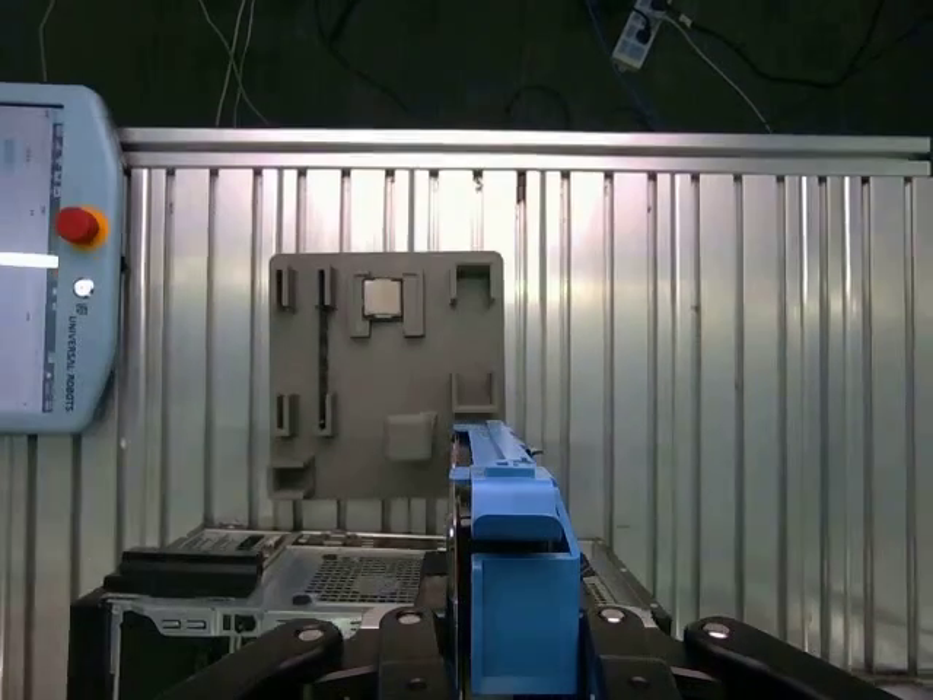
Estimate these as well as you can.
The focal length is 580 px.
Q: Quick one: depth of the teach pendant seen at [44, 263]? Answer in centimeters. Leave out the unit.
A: 48.7
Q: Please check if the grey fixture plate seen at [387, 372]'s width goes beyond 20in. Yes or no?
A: No
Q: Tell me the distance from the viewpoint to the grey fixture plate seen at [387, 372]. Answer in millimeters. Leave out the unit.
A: 512
